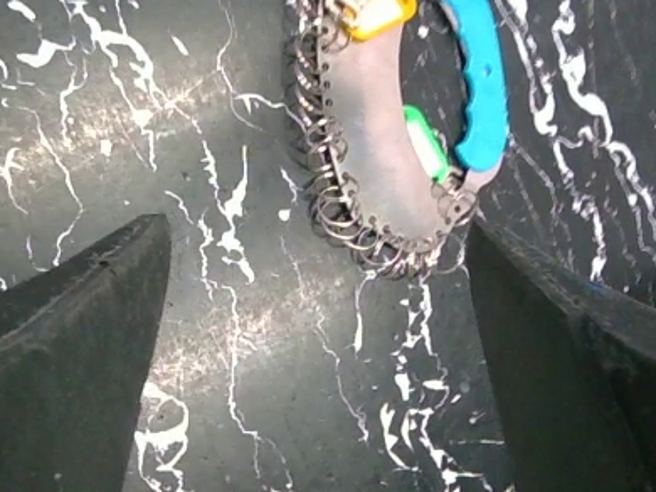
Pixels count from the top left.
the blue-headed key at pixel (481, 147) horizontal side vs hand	right
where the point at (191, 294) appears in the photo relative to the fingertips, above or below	below
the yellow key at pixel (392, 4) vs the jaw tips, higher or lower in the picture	higher
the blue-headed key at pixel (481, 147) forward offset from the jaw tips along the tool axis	16 cm
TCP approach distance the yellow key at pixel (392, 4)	21 cm
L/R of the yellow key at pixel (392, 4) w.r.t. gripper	right
